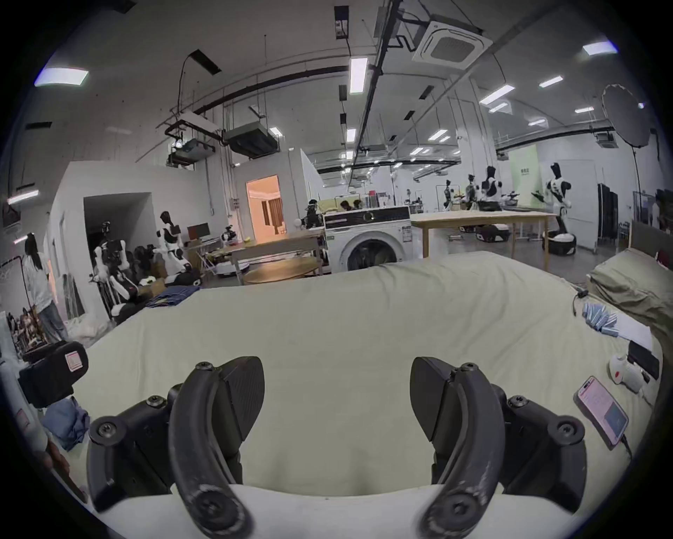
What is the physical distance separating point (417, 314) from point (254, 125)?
5.58m

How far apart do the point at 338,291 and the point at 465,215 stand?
1.23 meters

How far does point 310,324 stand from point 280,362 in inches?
6.16

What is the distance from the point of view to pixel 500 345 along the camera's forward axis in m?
0.30

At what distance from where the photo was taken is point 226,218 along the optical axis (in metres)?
5.34

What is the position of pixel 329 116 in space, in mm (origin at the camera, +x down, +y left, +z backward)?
(-6470, 300, -6846)

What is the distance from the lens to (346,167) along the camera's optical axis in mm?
7383

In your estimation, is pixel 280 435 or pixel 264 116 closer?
pixel 280 435

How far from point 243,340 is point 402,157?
8.98 m

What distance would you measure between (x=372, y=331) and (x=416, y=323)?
0.358 ft

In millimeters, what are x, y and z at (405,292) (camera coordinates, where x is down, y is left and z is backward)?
(73, -222, -614)

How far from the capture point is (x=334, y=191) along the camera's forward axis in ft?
25.27

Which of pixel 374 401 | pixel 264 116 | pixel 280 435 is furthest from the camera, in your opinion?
pixel 264 116

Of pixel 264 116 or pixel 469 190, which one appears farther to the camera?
pixel 264 116

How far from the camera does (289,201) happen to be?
594.1 centimetres

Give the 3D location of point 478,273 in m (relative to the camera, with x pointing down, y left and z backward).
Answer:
(0.014, -0.551, -0.645)

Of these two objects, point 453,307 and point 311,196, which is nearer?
point 453,307

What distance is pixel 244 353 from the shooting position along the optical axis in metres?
0.42

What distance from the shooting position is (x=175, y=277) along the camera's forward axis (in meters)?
2.82

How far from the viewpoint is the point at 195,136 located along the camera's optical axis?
150.97 inches

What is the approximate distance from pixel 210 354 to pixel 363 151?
28.660 feet

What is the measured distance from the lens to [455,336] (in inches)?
14.41

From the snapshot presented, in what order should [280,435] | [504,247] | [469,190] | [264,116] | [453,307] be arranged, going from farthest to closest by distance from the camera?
[264,116] → [469,190] → [504,247] → [453,307] → [280,435]
